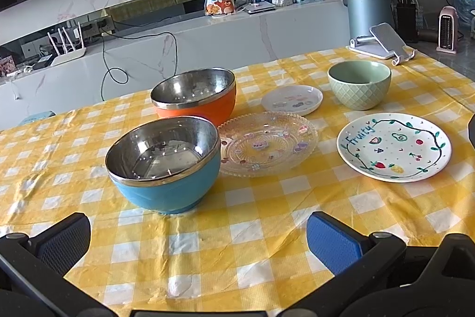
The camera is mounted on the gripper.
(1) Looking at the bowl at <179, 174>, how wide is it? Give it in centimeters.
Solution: 11.9
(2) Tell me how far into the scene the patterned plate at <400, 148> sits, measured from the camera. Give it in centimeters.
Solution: 36.9
